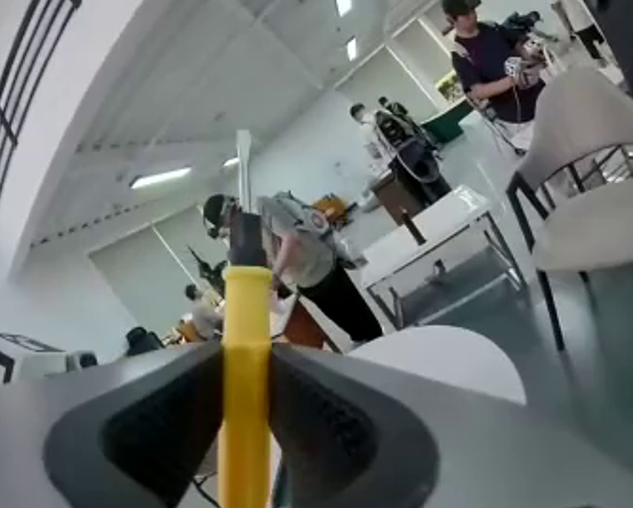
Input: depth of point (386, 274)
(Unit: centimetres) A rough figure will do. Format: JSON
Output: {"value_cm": 143}
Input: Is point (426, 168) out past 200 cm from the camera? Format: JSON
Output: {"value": true}
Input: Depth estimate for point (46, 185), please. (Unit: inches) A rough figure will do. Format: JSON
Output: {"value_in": 65}
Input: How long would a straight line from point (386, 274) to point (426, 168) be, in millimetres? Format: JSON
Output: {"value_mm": 1904}
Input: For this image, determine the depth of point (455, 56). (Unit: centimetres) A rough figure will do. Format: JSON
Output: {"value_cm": 146}
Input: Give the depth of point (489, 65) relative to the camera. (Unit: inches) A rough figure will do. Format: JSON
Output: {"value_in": 55}
